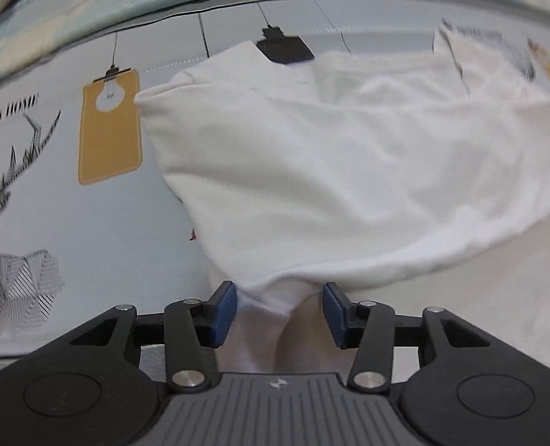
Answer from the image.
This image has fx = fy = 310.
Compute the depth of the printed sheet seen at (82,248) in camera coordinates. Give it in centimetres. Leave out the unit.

19.0

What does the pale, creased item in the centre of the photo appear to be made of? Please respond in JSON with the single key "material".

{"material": "fabric"}

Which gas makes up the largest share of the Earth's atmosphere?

Nitrogen makes up the largest share of the Earth's atmosphere.

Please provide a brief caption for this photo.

Gripper pinching white cloth

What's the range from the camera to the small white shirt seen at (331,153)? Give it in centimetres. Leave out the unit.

20.8

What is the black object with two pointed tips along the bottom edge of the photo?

A gripper

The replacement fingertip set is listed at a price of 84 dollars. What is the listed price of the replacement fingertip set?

84 dollars

